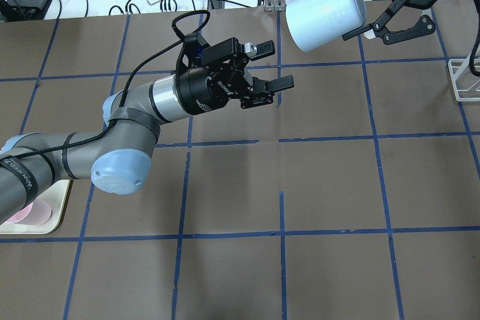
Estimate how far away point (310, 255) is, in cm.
76.4
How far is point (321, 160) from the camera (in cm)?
85.7
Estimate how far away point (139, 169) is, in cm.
50.1
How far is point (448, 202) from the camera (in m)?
0.797
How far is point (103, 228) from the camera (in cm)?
81.1
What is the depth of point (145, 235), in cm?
80.0
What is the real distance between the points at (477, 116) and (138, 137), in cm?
82.7
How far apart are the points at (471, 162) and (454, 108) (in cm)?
15.8
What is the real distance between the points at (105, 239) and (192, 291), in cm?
24.9
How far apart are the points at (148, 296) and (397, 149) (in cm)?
68.5
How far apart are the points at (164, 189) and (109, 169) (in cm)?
37.8
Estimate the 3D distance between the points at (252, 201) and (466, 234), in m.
0.497
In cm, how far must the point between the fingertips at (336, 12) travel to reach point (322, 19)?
3.2
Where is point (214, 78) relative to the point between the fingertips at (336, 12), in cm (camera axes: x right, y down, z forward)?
-17.2, 7.0, 8.2
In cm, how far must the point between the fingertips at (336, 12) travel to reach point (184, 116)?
29.0
